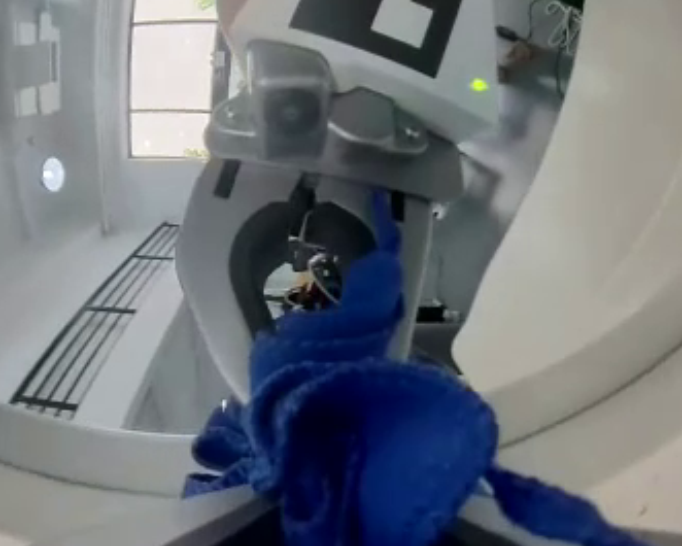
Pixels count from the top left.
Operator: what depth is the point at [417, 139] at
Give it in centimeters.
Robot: Looks like 11.5 cm.
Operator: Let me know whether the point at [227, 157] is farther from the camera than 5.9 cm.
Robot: Yes
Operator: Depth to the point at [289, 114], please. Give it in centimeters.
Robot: Roughly 9.8 cm from the viewpoint.
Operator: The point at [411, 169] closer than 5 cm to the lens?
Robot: No
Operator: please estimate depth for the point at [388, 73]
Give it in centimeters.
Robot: Roughly 9.7 cm from the viewpoint.
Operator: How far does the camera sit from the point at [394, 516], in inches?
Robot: I'd say 2.7 in.
